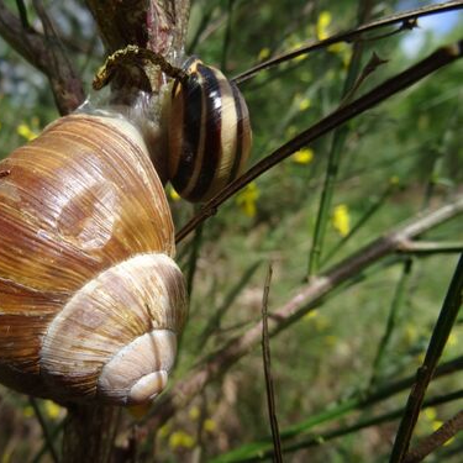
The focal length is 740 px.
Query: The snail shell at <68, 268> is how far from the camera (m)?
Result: I'd estimate 0.10 m.
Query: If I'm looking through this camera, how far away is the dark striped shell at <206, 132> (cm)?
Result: 11 cm.
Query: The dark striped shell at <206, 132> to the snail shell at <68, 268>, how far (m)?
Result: roughly 0.03 m
